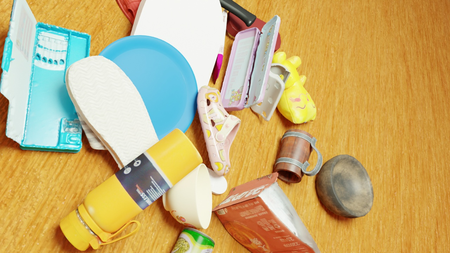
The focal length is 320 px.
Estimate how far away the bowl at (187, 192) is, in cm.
60.0
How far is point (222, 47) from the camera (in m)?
0.789
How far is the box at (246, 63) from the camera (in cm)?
73.8
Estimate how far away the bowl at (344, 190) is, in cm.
84.3
